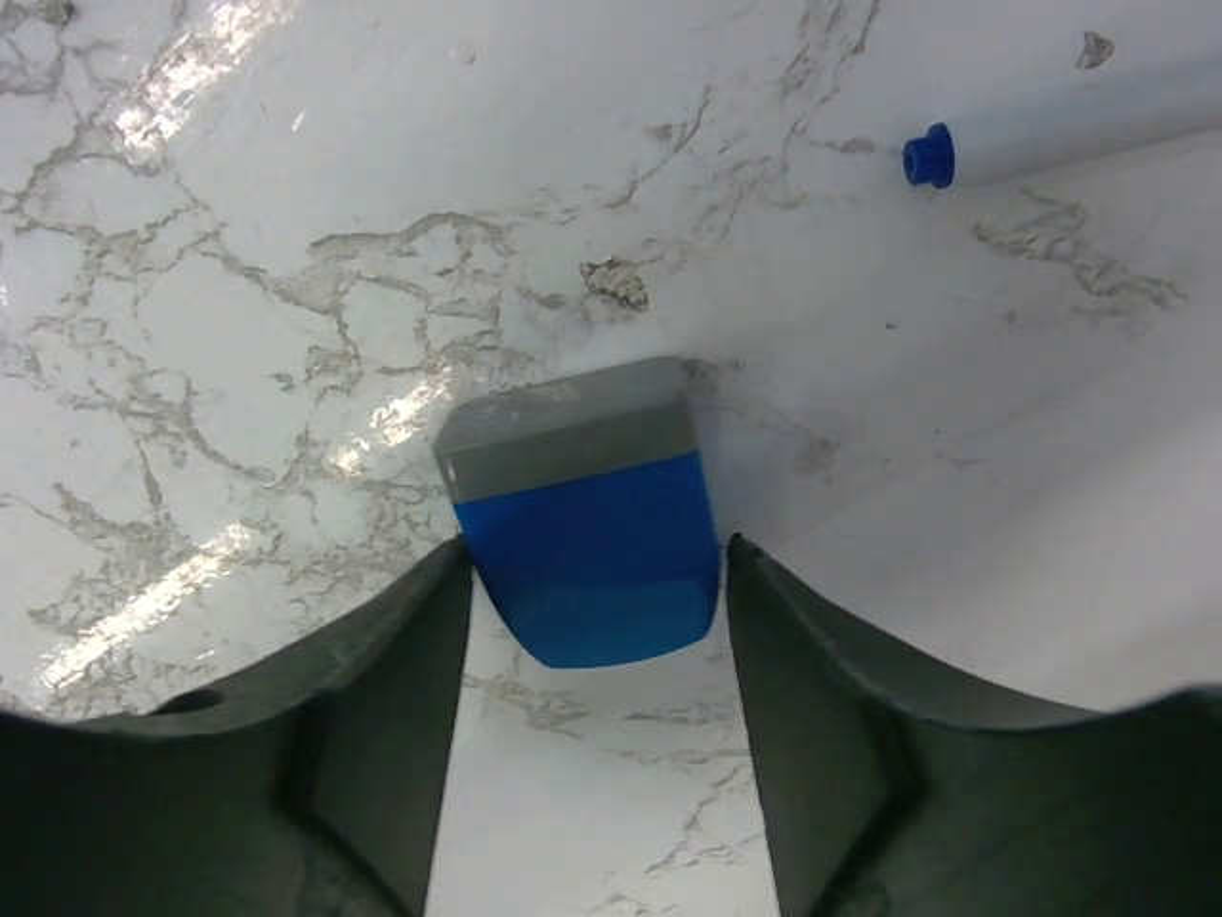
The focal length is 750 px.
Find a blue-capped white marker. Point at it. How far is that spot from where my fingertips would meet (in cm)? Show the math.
Where the fingertips would meet: pixel (597, 564), depth ≈ 14.9 cm
Blue-capped white marker: pixel (1138, 109), depth ≈ 11.6 cm
Forward = object depth − fingertip depth = 11.6 − 14.9 = -3.3 cm
Right of the fingertips ≈ 8.5 cm
Down from the fingertips ≈ -7.5 cm
Straight-line distance = √(forward² + right² + down²) = √((-3.3)² + 8.5² + (-7.5)²) = 11.8 cm
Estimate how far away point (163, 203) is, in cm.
12.6
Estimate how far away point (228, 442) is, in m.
0.144
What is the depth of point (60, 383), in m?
0.140
